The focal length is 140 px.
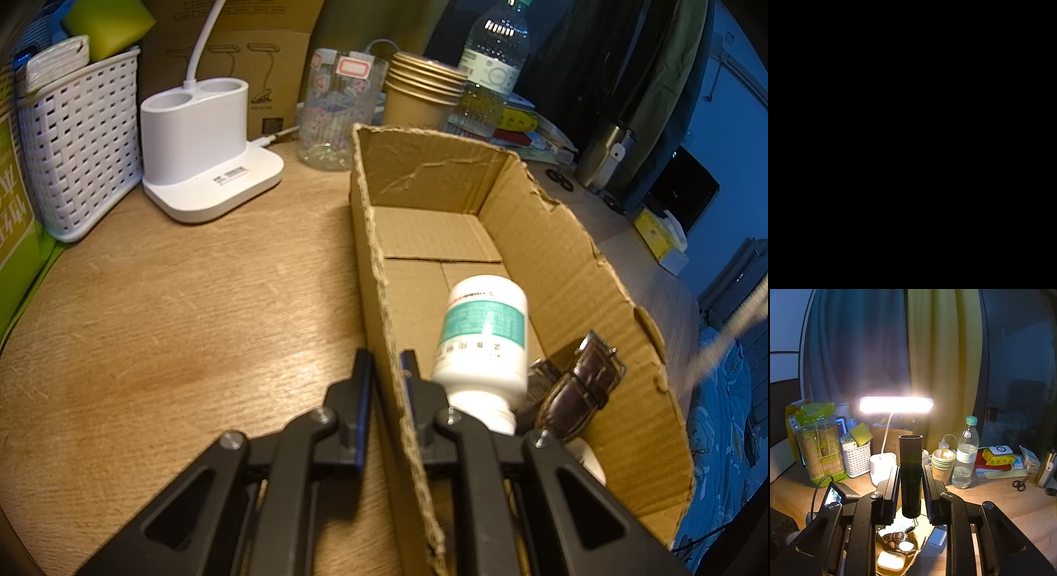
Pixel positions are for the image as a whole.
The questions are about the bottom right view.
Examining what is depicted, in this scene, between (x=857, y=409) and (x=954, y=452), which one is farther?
(x=857, y=409)

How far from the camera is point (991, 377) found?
527mm

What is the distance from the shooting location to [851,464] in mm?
415

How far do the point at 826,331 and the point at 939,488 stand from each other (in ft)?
2.364

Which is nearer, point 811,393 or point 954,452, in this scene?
point 954,452

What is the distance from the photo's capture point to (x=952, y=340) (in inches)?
15.57

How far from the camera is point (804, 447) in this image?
299 mm

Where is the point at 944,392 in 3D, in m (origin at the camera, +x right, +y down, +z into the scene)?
(0.117, -0.149, 0.488)

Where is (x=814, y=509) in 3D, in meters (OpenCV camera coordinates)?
(-0.290, 0.226, 0.271)

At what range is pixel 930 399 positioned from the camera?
0.290 metres

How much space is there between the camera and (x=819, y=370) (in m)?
0.471

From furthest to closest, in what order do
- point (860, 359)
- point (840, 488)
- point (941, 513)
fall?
1. point (860, 359)
2. point (840, 488)
3. point (941, 513)

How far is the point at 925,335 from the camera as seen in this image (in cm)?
39.4

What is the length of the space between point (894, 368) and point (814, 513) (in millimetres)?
498

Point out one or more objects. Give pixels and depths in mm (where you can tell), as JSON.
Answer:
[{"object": "black flashlight", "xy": [910, 472], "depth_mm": 111}, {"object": "white earbud case", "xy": [891, 561]}]

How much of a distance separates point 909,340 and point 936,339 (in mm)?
101

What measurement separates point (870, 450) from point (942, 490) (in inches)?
18.18

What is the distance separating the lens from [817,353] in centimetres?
42.9
